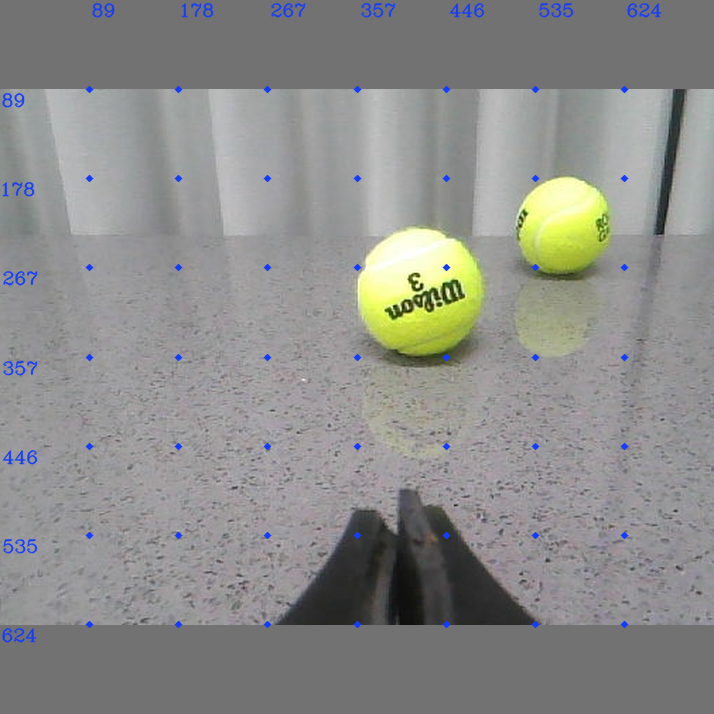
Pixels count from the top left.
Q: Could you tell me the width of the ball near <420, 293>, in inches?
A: 2.7 inches
